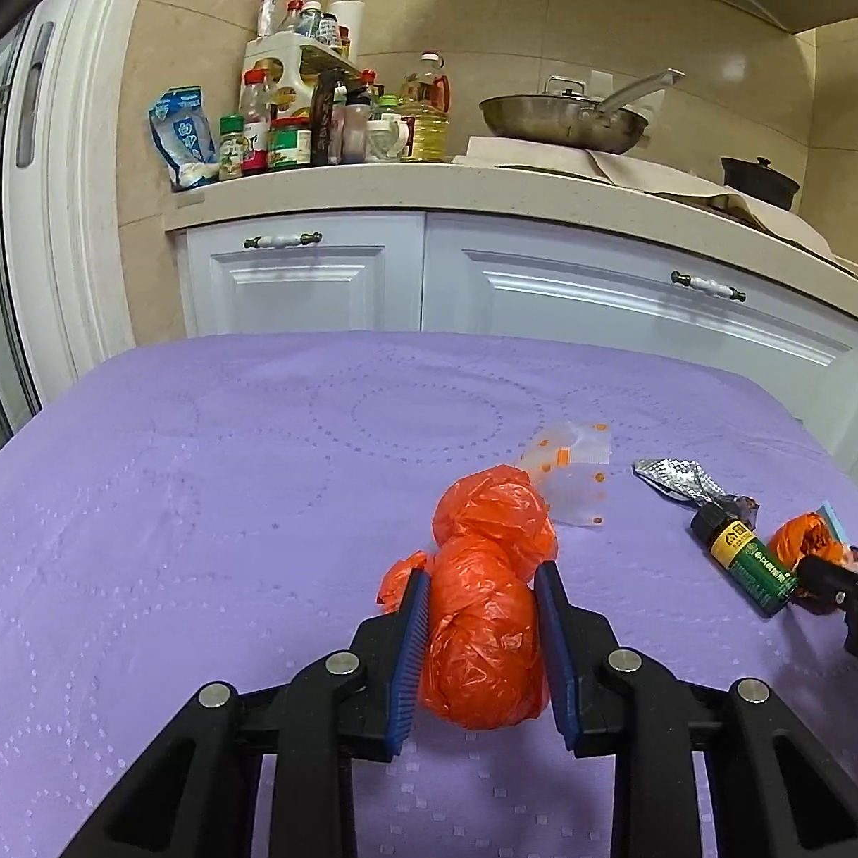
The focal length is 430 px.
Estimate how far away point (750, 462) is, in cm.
27.9
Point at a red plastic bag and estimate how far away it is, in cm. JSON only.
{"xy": [496, 504], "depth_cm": 13.3}
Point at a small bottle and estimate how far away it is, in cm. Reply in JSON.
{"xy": [230, 153], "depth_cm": 41.5}
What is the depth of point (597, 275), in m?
0.52
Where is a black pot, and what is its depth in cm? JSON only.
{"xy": [755, 179], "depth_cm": 57.8}
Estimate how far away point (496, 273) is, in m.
0.53
